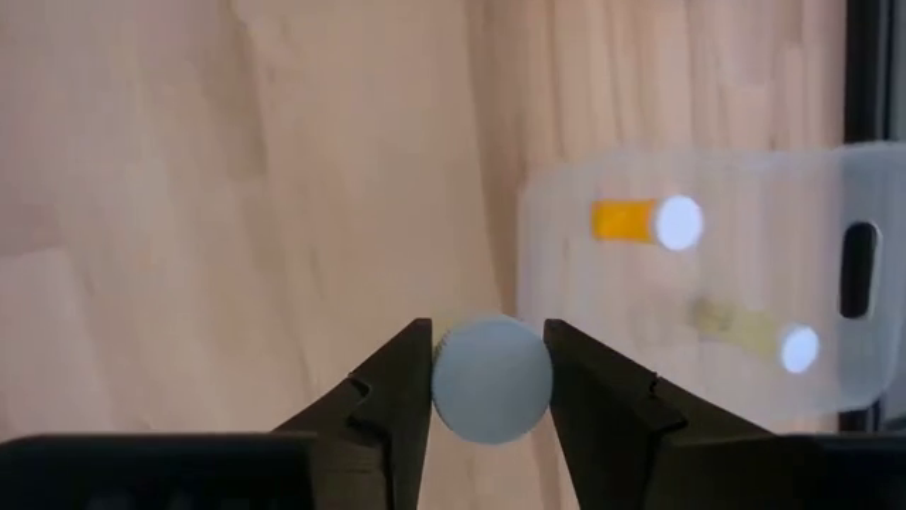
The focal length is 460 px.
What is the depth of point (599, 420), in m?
0.077
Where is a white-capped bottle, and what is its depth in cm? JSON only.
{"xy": [493, 378], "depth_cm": 9.3}
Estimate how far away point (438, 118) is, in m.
0.245
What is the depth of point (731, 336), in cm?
28.3
